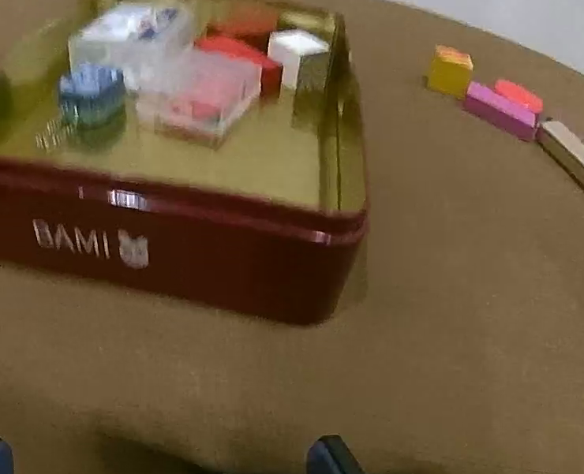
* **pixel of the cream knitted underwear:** can't see any cream knitted underwear
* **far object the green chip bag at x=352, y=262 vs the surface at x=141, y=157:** not in the image
* **dist the surface at x=477, y=191 to the red tin at x=141, y=245:** 19.9 cm
* **camera-nearest of the surface at x=227, y=245 and the surface at x=101, y=50:** the surface at x=227, y=245
* **table position in the image:** x=23, y=379
